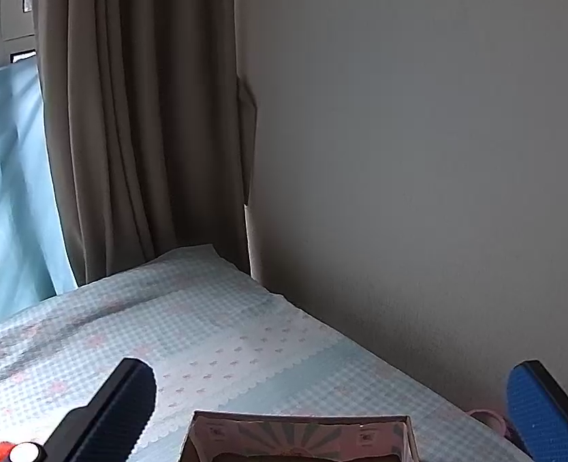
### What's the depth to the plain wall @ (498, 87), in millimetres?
approx. 506 millimeters

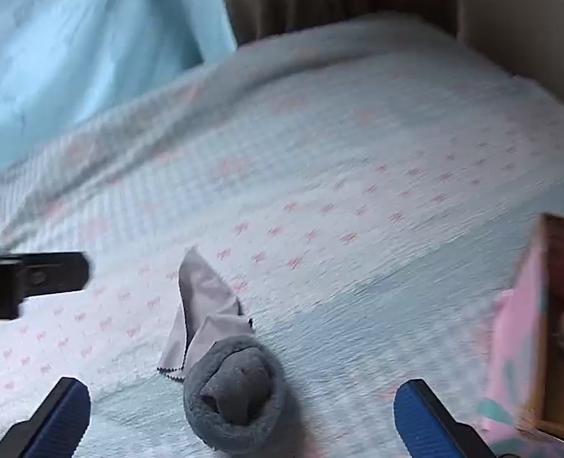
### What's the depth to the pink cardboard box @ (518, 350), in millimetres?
approx. 225 millimeters

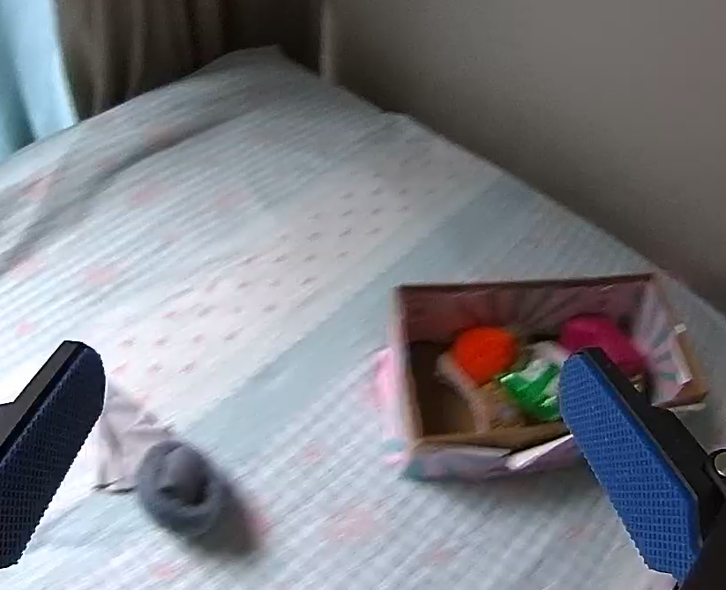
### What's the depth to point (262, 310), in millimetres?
approx. 697 millimeters

